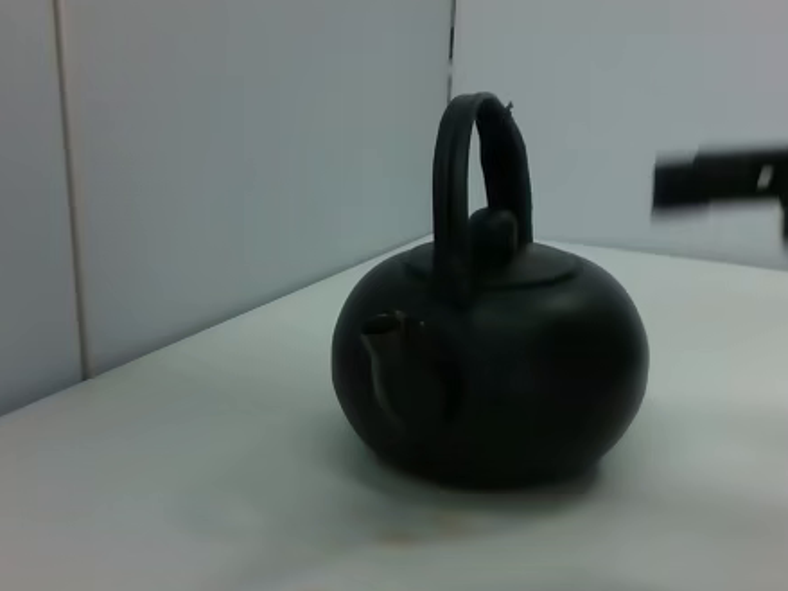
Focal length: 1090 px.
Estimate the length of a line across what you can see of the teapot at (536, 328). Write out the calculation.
True span: about 11.5 cm
Edge pixels: (394, 255), (646, 385)
Apparent span = sqrt((646 - 394)^2 + (385 - 255)^2) = 284 px
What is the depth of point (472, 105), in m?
0.418
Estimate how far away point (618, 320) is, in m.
0.427
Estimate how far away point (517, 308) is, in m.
0.410
